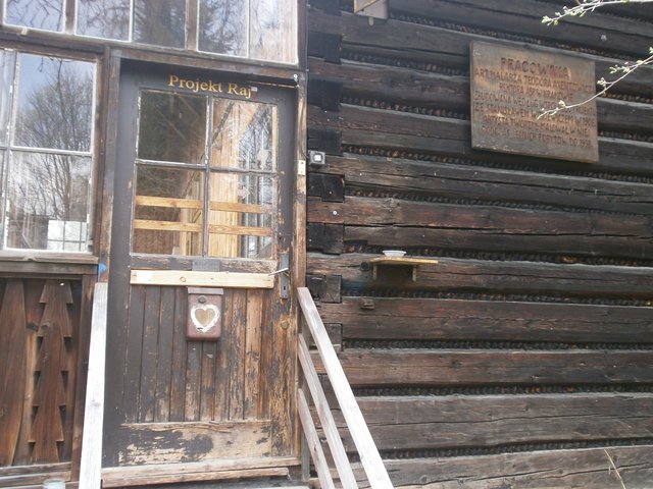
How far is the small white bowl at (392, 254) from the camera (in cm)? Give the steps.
Edge pixels: (382, 253), (406, 253)
Real size ≈ 12.5 cm
Size in the image = 406 - 382 = 24 px
Focal length ≈ 600 px
Depth = focal length · real size / size in the image = 600 · 12.5 / 24 = 312.5 cm
